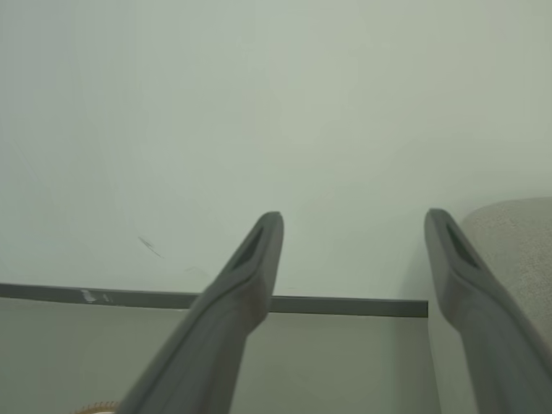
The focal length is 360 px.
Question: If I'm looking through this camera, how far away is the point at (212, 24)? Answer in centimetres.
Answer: 49.3 cm

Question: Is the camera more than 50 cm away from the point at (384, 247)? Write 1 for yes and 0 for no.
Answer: 1

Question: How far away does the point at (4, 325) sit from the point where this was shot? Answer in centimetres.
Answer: 87.3 cm

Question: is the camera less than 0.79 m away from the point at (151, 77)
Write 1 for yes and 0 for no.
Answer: 1

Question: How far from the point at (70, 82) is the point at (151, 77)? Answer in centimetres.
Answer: 14.0 cm

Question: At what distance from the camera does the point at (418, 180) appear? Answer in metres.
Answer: 0.527 m

